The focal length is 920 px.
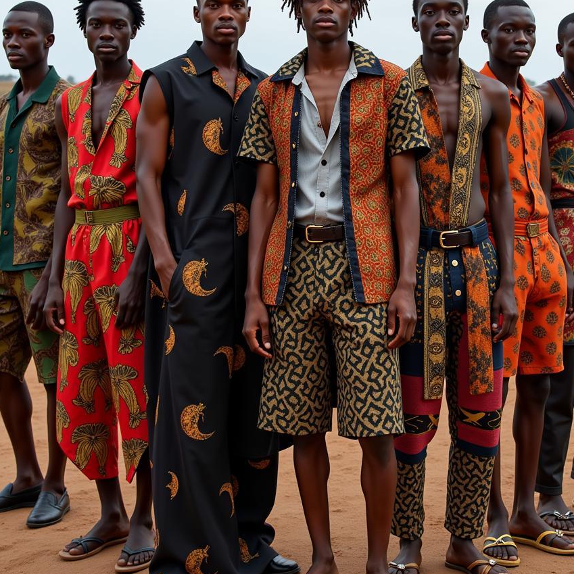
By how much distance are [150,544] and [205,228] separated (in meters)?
1.49

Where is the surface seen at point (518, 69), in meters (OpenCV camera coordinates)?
(1.09, -1.02, 4.29)

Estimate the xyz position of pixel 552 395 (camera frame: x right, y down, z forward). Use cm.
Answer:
(133, 54, 457)

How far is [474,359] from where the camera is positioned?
368cm

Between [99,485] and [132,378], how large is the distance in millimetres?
659

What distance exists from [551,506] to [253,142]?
2.36 m

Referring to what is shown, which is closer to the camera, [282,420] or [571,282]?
[282,420]

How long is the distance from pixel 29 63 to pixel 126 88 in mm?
919

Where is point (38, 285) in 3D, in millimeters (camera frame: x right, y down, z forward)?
(-1238, -7, 4614)

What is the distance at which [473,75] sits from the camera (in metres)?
3.86

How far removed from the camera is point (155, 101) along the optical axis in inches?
149

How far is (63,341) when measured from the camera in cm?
434

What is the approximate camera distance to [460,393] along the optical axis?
379cm

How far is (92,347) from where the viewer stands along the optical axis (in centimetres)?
428

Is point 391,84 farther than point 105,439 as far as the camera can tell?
No

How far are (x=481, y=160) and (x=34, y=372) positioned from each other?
18.2 feet

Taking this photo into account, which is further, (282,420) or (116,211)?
(116,211)

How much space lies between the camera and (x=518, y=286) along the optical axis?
406 centimetres

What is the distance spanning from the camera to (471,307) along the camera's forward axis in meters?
3.68

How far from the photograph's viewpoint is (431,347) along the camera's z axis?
12.0 ft

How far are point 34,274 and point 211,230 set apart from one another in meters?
1.43
